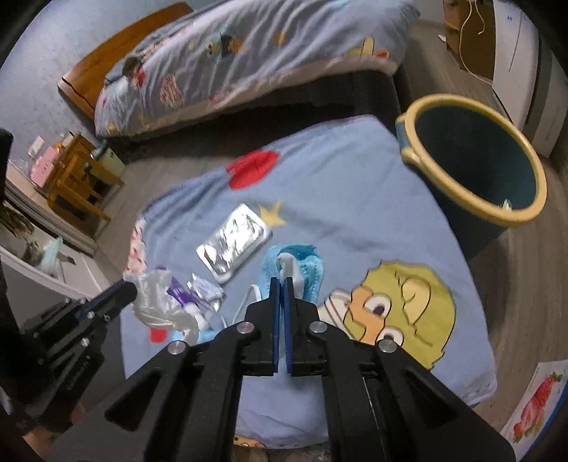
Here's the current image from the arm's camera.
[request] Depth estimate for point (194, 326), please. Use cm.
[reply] 17.4
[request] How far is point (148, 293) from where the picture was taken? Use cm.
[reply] 15.6
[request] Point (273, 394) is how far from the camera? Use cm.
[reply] 18.2
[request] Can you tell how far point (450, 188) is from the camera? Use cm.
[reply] 18.5
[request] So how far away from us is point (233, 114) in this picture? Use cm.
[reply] 92.7
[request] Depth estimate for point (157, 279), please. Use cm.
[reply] 16.4
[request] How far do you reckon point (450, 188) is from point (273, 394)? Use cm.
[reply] 29.3
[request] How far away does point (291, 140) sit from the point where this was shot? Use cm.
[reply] 33.2
